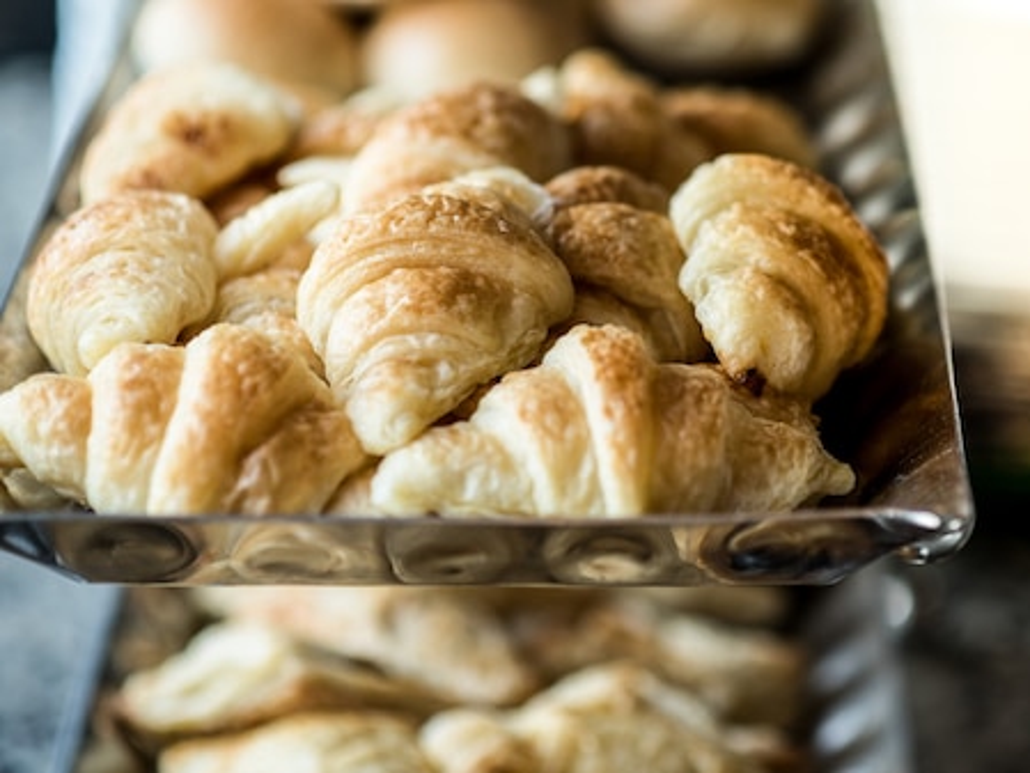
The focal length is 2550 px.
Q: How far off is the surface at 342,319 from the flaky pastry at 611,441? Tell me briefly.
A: approx 73 mm
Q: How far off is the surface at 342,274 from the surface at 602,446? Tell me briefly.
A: approx 78 mm
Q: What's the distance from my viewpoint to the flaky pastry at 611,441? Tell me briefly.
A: Roughly 576 mm.
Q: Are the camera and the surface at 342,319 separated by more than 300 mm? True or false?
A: true
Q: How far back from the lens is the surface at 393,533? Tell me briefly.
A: About 557 mm.
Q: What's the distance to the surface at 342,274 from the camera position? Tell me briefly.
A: 602 mm, roughly.
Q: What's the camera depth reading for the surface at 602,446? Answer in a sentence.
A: I'd say 577 mm.
